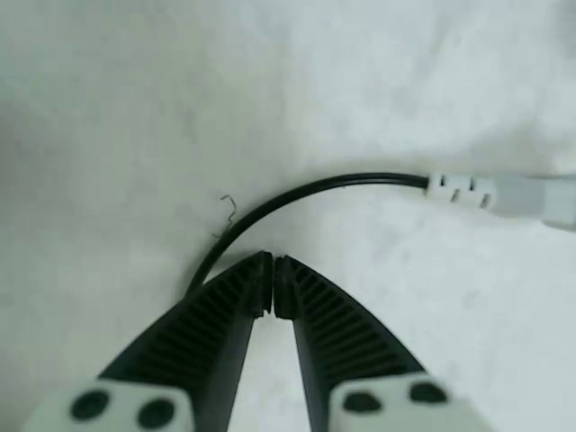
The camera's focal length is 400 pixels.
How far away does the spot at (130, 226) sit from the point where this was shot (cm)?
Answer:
approximately 14.0 cm
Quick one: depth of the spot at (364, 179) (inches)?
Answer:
approximately 5.5 in
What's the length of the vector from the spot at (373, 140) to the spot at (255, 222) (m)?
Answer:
approximately 0.050 m
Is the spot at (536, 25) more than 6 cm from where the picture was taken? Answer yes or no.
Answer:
yes
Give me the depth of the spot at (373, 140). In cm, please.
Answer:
approximately 13.9 cm
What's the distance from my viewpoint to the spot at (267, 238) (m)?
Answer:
approximately 0.146 m
